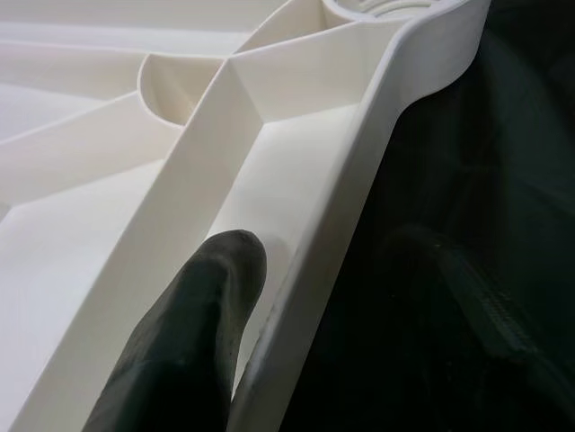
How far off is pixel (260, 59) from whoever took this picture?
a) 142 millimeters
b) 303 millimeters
a
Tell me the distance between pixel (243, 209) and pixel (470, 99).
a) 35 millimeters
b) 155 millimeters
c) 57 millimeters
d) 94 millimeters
d
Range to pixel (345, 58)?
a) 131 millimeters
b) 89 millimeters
a
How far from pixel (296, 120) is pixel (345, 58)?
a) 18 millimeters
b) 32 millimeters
b
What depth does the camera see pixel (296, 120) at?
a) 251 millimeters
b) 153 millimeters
b
